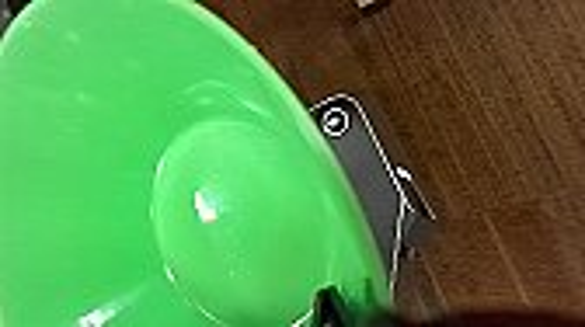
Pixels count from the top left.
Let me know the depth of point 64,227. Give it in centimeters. The depth is 17.0 centimeters.
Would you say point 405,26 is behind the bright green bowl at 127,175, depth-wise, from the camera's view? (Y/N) Y
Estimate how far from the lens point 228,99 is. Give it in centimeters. Somewhere near 15.3 centimeters.
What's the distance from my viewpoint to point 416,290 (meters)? Close to 0.901 meters.
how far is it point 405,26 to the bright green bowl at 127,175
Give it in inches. ~33.3 inches
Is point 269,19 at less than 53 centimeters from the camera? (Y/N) N
